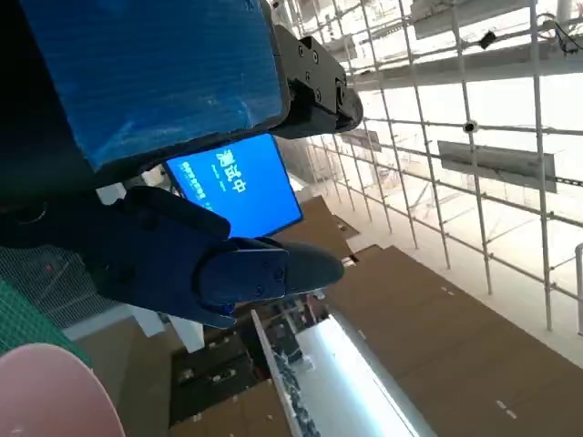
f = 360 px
Tell me the distance between the camera and the point at (283, 220). I need it in millimeters. Leave out the unit.
Answer: 1253
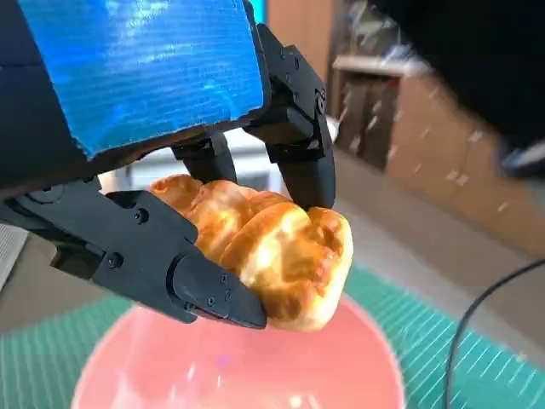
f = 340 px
Tell me the distance between the camera and the point at (235, 350). I need it in millimeters. Leave out the unit.
Answer: 287
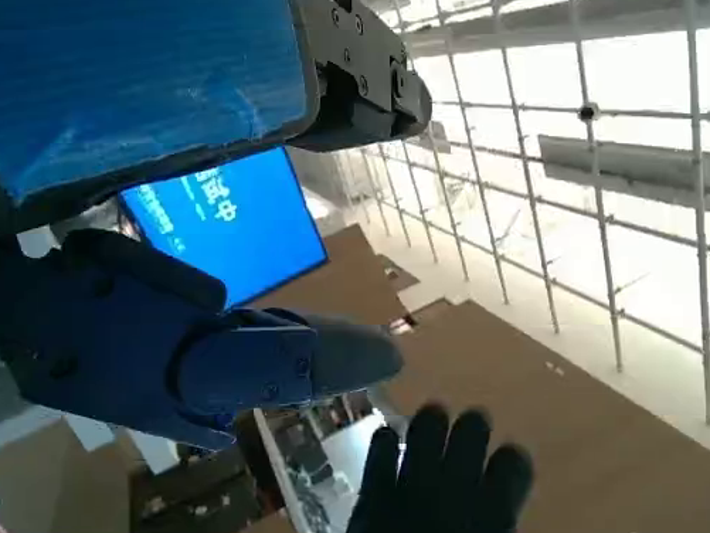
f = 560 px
Tell me the distance between the camera and the point at (258, 278). I need it in millimeters. Leave out the unit.
Answer: 1194
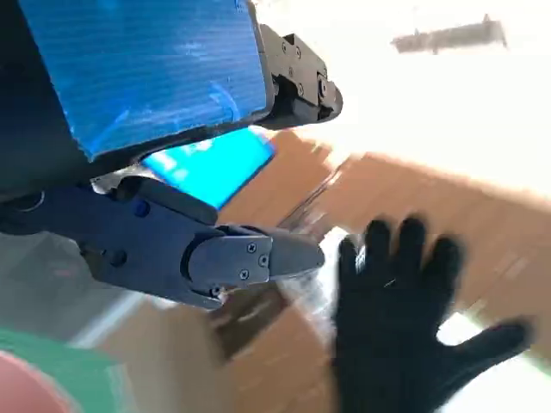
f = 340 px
Tell me the distance between the camera and the point at (40, 394). I need it in millimeters. Leave out the unit.
Answer: 267
